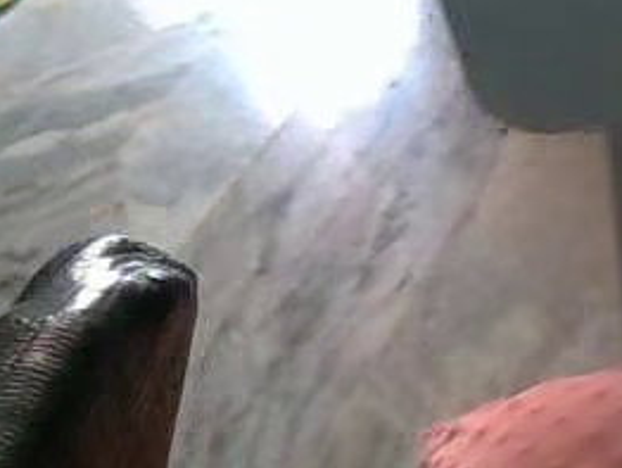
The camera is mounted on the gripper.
The distance from the camera to the point at (252, 39) is 142.1 cm.
Depth comparison of the point at (79, 136) and the point at (506, 100): the farther is the point at (79, 136).
Of the point at (119, 348) and the point at (27, 174), the one farther from the camera is the point at (27, 174).
